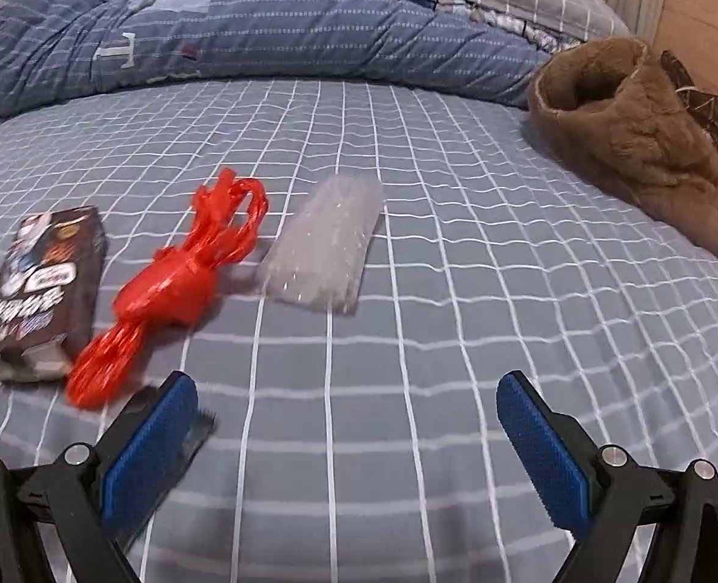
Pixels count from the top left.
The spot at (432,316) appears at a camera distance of 10.8 in.
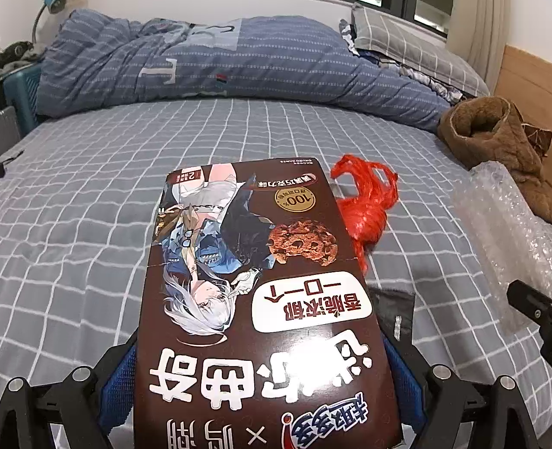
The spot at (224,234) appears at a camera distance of 4.4 in.
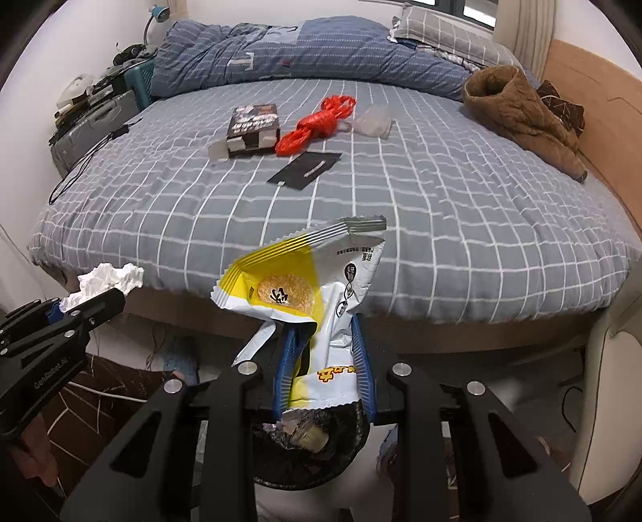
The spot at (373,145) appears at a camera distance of 15.8 in.
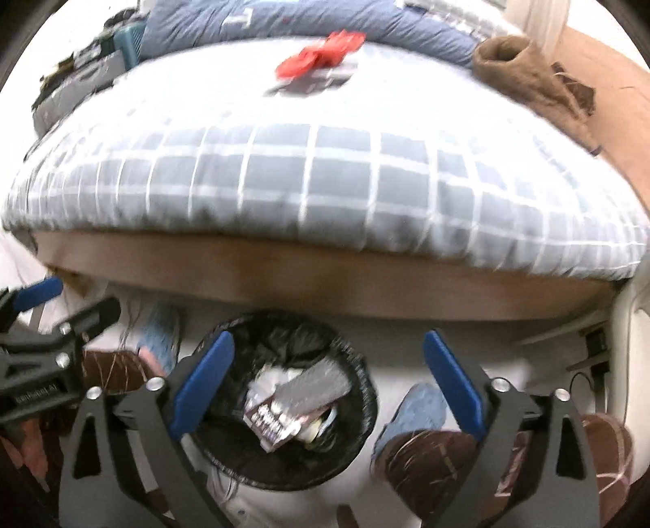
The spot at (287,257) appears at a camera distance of 10.3 in.
